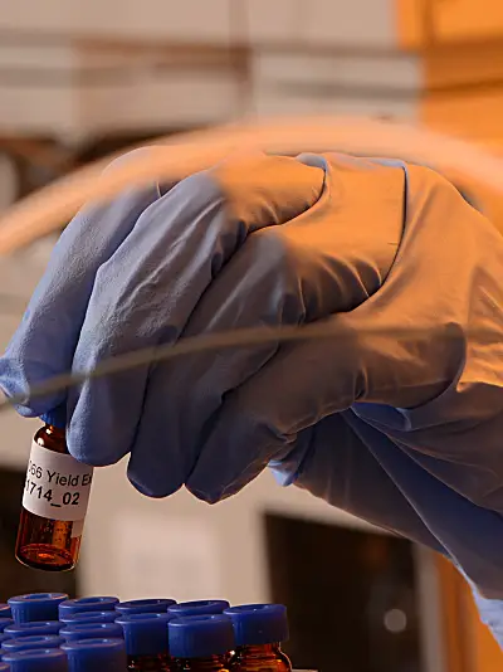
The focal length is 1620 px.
The object referred to as the blue ribbed cap at pixel (200, 636) is roughly 1cm long.
The real-world length of the glass bottle at pixel (53, 504) comes to approximately 3cm.
